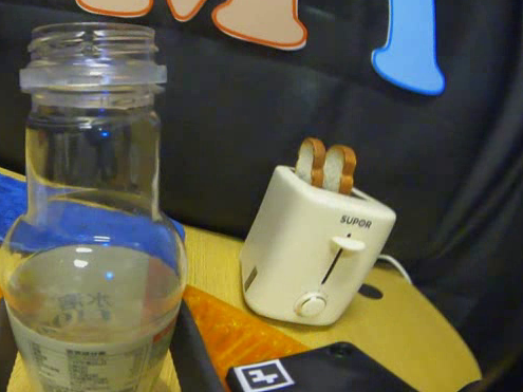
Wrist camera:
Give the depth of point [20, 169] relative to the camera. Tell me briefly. Point [20, 169] has a depth from the camera of 52.1 centimetres.
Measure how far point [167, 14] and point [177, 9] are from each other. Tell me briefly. Straight-line distance, point [167, 14] to point [177, 9]: 2.0 centimetres.
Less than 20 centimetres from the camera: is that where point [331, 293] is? No
